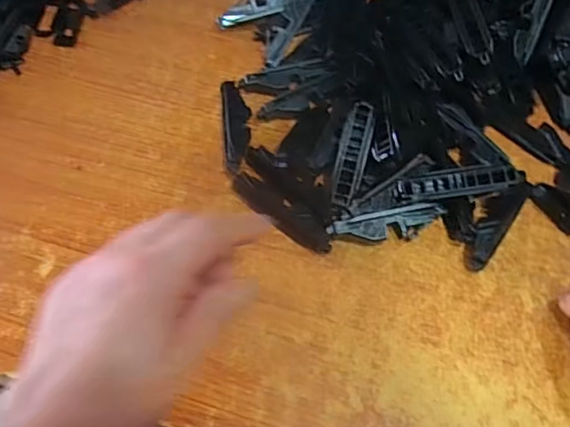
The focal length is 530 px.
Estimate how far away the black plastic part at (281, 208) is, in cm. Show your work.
Endpoints: (233, 175), (331, 247)
Actual span ≈ 8.3 cm
Span in the image = √((331 − 233)² + (247 − 175)²) = 122 px
Distance from the camera = focal length × actual span / span in the image = 530 × 8.3 / 122 = 36.1 cm
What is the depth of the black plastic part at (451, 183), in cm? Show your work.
Endpoints: (392, 190), (524, 174)
Actual span ≈ 8.9 cm
Span in the image = √((524 − 392)² + (190 − 174)²) = 133 px
Distance from the camera = focal length × actual span / span in the image = 530 × 8.9 / 133 = 35.5 cm
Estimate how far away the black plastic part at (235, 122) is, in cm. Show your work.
Endpoints: (230, 80), (234, 175)
Actual span ≈ 7.1 cm
Span in the image = √((234 − 230)² + (175 − 80)²) = 95 px
Distance from the camera = focal length × actual span / span in the image = 530 × 7.1 / 95 = 39.6 cm
